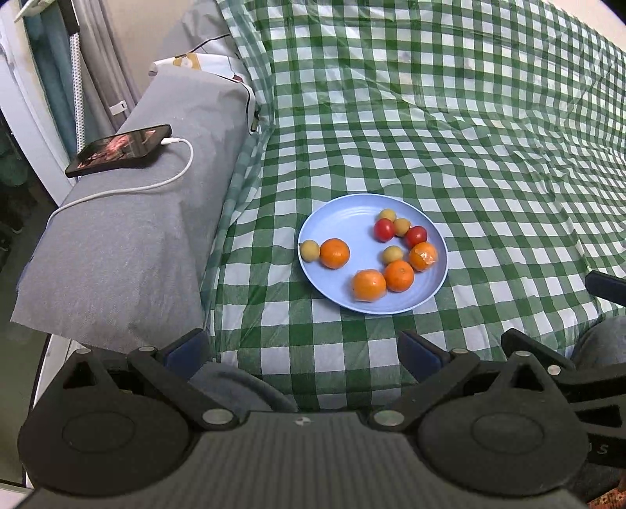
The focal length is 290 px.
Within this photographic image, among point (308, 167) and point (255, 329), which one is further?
point (308, 167)

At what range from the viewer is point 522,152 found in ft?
1.71

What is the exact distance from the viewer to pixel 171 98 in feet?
1.28

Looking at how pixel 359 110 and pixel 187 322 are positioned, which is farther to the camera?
pixel 359 110

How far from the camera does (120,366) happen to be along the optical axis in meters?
0.08

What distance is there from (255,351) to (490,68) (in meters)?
0.83

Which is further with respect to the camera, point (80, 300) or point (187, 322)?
point (187, 322)

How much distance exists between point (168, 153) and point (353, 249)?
27.0 cm

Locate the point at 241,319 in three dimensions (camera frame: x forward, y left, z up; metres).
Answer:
(0.336, 0.076, -0.068)

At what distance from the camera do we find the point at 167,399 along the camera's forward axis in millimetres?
64

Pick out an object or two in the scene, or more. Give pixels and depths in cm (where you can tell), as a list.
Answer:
- grey cushion (129, 243): 24.3 cm
- white cable (133, 187)
- phone (119, 150): 29.0 cm
- blue plate (340, 219): 41.8 cm

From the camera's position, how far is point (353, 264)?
14.74 inches

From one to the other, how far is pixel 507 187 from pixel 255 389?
21.72 inches

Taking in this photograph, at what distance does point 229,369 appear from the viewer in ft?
0.97

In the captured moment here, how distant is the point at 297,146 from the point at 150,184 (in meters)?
0.34

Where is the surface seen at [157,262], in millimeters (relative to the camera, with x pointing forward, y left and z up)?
(261, 147, -1)

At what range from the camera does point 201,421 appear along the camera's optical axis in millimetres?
56

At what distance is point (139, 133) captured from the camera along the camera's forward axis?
12.20 inches
